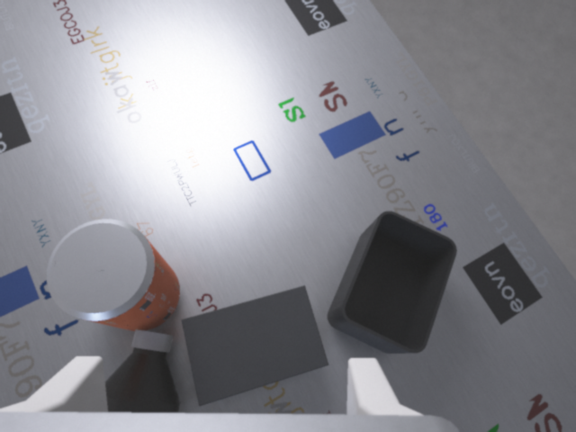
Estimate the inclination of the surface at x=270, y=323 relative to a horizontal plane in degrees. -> 0
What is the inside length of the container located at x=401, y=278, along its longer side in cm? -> 10
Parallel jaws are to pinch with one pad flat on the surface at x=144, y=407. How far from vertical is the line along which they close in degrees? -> 22
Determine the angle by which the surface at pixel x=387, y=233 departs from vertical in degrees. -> 0
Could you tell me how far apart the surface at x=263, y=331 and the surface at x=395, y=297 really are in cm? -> 14
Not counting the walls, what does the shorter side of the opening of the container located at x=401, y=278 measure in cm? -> 7
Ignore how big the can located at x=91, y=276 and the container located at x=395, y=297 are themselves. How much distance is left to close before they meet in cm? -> 14
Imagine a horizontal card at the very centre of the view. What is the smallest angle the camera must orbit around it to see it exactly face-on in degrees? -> 20
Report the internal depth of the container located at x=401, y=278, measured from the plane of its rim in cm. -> 6
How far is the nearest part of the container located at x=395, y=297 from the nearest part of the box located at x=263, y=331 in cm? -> 2
